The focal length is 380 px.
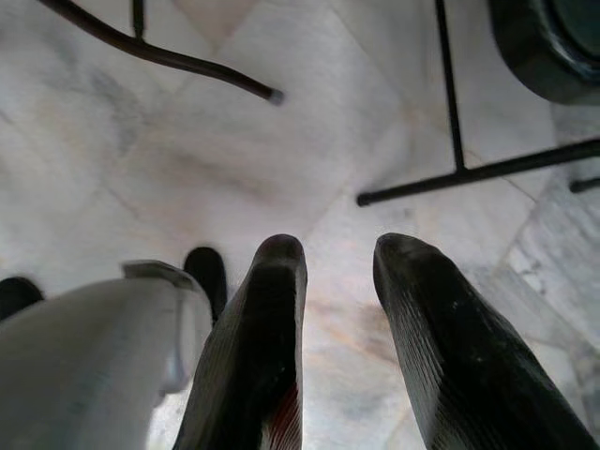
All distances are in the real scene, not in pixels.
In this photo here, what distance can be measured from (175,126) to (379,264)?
0.621 meters

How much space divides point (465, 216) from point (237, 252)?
1.393 feet

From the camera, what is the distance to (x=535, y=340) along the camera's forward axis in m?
0.711

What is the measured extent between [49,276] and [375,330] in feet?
1.795

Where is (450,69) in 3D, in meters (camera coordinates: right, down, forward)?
(0.221, -0.228, 0.549)

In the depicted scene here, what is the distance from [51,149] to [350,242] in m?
0.524

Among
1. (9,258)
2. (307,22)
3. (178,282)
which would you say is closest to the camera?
(178,282)

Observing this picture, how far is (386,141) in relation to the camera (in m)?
0.690

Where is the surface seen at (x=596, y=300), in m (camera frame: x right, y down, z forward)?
(0.580, 0.145, 0.735)

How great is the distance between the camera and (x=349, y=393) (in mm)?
651

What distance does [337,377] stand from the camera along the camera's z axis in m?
0.650

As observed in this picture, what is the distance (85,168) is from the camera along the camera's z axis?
2.044 feet

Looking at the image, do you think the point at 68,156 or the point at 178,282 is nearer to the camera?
the point at 178,282

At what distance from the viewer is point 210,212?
2.104 feet

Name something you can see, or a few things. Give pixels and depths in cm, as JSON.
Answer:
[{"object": "pale tiled floor", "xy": [187, 158], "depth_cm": 64.2}]

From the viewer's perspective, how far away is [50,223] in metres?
0.611

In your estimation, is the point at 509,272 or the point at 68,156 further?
the point at 509,272

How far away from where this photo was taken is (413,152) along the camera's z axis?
0.696 m
